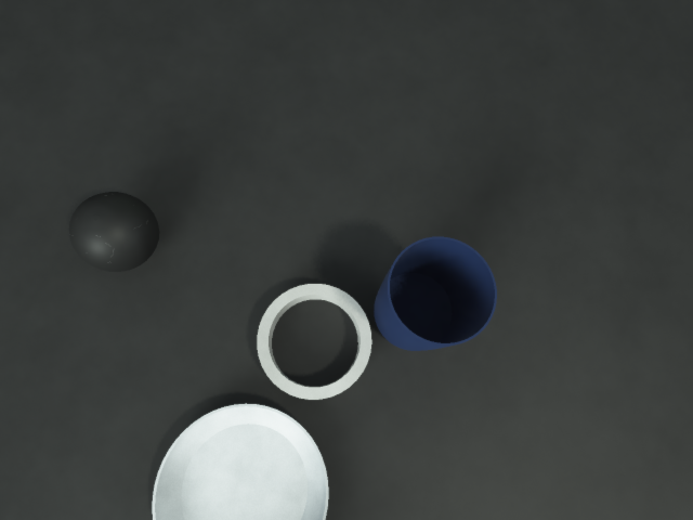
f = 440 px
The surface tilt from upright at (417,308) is 90 degrees.
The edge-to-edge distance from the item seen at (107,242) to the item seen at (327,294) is 10.8 centimeters.
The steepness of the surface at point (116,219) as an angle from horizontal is 24 degrees.
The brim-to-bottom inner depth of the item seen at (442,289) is 9.5 centimeters.
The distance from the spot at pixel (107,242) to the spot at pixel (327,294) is 17.6 centimeters.
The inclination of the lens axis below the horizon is 75 degrees.
